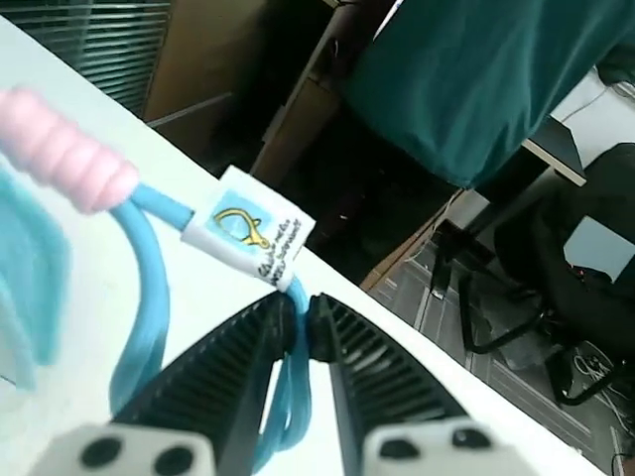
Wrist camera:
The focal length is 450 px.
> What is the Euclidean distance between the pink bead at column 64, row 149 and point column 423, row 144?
Around 78.6 centimetres
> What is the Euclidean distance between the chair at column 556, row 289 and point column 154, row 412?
Around 178.1 centimetres
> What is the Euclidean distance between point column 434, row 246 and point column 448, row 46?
Around 153.2 centimetres
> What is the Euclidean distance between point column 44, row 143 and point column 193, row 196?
Around 32.0 centimetres
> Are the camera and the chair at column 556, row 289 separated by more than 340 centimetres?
No
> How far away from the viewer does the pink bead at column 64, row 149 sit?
Around 12.5 centimetres
